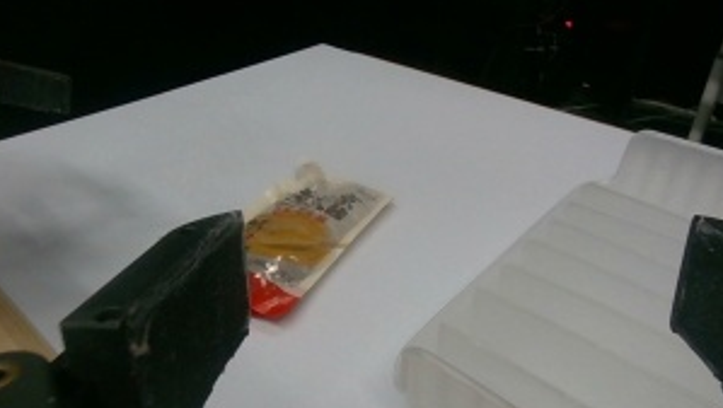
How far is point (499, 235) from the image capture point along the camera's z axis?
0.382 m

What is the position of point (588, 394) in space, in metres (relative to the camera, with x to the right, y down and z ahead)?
(0.093, 0.078, 0.205)

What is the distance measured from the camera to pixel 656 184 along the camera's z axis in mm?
317

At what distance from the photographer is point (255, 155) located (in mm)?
502

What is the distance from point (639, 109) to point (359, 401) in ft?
7.022

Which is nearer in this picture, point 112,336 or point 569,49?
point 112,336

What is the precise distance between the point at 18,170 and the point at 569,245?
47.0cm

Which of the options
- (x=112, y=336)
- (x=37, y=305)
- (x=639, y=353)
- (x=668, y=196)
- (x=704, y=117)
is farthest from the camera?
(x=704, y=117)

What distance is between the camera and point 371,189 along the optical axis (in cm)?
42.0

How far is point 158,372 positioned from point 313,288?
0.276m

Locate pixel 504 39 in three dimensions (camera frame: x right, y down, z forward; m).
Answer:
(0.465, -0.534, 1.682)

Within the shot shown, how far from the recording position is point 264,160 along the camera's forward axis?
49.2 centimetres

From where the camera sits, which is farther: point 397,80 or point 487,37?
point 487,37

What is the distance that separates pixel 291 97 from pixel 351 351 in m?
0.386

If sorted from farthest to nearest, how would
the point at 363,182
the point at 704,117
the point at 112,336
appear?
1. the point at 704,117
2. the point at 363,182
3. the point at 112,336

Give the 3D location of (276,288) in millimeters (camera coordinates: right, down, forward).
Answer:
(-50, 51, 322)

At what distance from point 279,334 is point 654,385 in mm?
200

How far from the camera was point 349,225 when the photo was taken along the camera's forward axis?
0.379 meters

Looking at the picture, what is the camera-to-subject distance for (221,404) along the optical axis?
274 millimetres

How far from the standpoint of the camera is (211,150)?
0.511m

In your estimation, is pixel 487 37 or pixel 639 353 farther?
pixel 487 37

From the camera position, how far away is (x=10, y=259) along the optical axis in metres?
0.384

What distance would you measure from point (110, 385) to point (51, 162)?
1.650 feet
